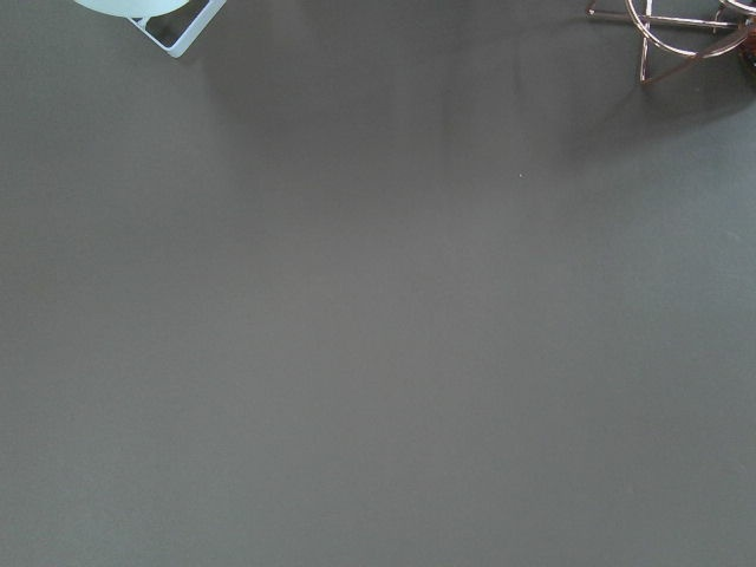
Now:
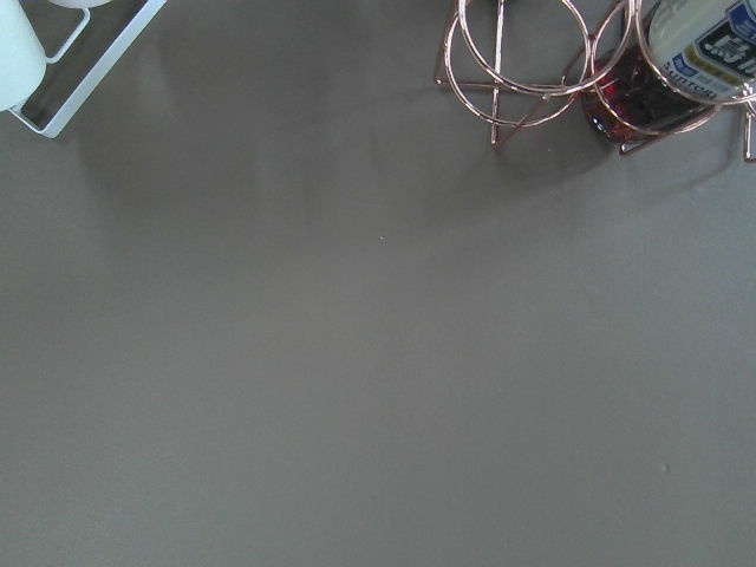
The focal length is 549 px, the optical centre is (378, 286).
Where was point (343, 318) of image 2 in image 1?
[476, 258]
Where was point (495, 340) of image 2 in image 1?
[631, 286]
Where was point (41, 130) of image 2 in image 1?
[168, 48]
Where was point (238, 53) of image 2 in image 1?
out of view
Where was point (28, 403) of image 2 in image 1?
[147, 337]
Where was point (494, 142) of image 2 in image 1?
[643, 79]
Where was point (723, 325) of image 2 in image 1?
out of view
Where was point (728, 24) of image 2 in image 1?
out of view
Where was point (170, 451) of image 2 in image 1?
[294, 390]
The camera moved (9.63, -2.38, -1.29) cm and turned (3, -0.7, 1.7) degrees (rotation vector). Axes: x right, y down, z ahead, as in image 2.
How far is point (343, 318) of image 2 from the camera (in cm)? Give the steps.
Same point in image 1: (476, 258)
Lens distortion: small
With the camera's turn undone = (476, 258) rotated by (-3, 0.7, -1.7) degrees = (482, 284)
Shift in x = 482 - 343 = 139 px
Pixels from centre = 482 - 378 = 104 px
Depth = (focal length * move right - pixels from centre * move ahead) / shift = (549 * 9.63 - 104 * (-1.29)) / 139 = (5286.87 - (-134.16)) / 139 = 5421.03 / 139 = 39.0 cm
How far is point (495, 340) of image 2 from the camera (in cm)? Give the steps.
Same point in image 1: (631, 286)
Lens distortion: small
With the camera's turn undone = (631, 286) rotated by (-3, 0.7, -1.7) degrees = (640, 307)
Shift in x = 640 - 495 = 145 px
Pixels from centre = 640 - 378 = 262 px
Depth = (focal length * move right - pixels from centre * move ahead) / shift = (549 * 9.63 - 262 * (-1.29)) / 145 = (5286.87 - (-337.98)) / 145 = 5624.85 / 145 = 38.8 cm
